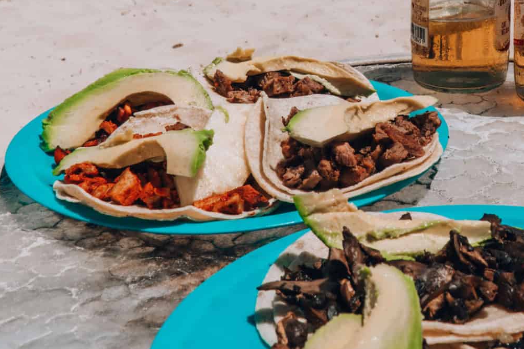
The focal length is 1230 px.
From the image, estimate how long the blue plastic plate seen at (41,188) really is.
[a] 11.6 cm [b] 43.0 cm [c] 6.0 cm [d] 22.3 cm
d
